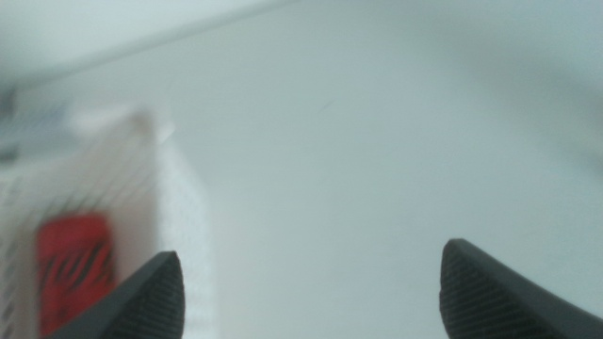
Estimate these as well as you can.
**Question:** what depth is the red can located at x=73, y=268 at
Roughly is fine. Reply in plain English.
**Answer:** The depth of the red can located at x=73, y=268 is 13 in.

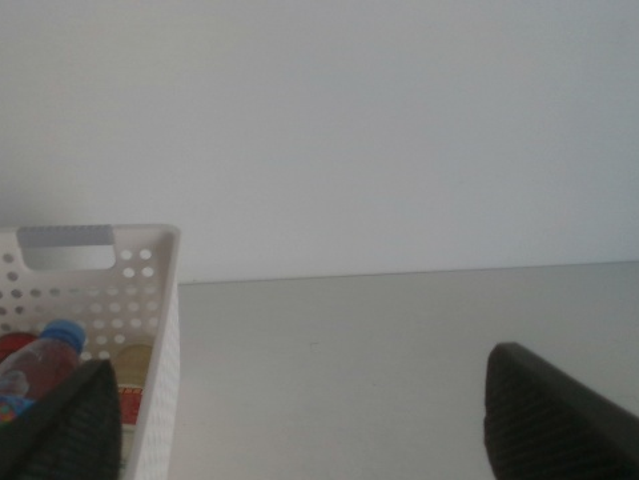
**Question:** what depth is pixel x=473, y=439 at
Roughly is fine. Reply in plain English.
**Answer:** The depth of pixel x=473, y=439 is 19 in.

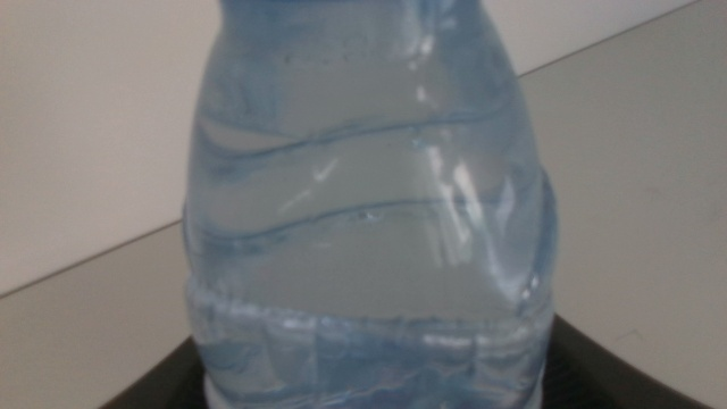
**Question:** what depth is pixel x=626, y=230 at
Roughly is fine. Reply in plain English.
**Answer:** The depth of pixel x=626, y=230 is 14 in.

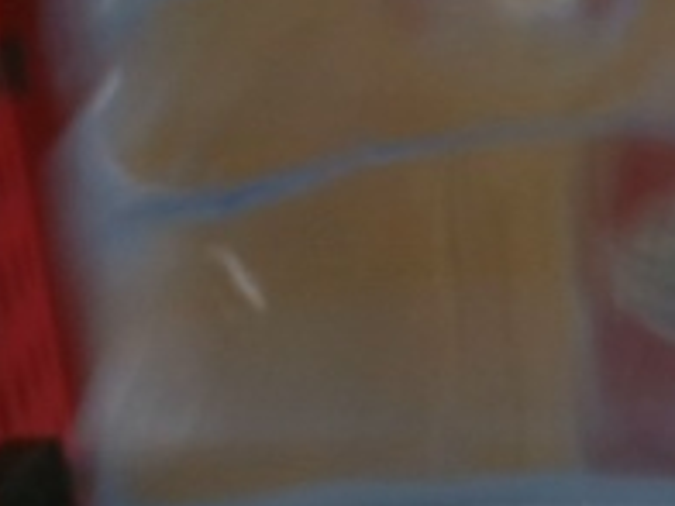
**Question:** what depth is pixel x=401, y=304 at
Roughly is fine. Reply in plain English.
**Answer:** The depth of pixel x=401, y=304 is 6 in.

